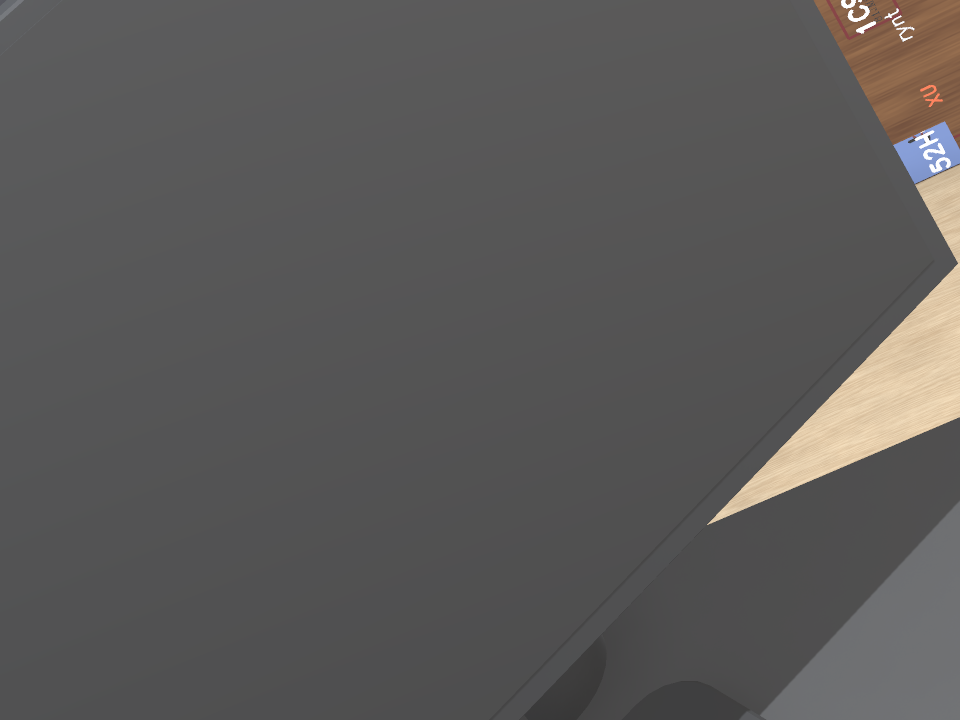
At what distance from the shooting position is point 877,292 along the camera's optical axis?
3.320ft

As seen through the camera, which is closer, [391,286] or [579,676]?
[391,286]

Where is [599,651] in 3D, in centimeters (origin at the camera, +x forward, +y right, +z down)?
(116.2, 5.4, 13.1)

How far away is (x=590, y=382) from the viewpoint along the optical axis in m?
0.947

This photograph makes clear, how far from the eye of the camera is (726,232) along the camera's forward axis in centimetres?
96.3

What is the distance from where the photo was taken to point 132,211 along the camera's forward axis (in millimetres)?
828

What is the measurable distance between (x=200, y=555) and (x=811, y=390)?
265mm

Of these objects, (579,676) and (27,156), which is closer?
(27,156)

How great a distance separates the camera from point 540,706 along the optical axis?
3.726ft

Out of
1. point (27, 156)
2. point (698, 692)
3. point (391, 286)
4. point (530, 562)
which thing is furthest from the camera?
point (698, 692)

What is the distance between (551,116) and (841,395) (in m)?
1.479

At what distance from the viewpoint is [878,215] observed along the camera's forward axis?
3.285 feet

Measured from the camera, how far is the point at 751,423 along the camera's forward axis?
3.264ft

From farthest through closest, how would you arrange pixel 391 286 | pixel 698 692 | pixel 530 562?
1. pixel 698 692
2. pixel 530 562
3. pixel 391 286

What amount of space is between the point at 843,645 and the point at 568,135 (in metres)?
0.299

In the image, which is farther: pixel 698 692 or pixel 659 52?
pixel 698 692

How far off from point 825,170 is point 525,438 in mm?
158

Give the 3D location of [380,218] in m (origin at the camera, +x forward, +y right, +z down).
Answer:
(0.879, -0.034, -0.048)

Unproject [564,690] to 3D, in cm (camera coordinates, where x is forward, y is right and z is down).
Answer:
(114.0, 3.7, 14.6)

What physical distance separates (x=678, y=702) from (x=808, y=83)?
29.1cm

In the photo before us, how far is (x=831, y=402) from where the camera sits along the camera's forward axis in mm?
2349

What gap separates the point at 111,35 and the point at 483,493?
8.98 inches

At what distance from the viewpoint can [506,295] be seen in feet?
3.006
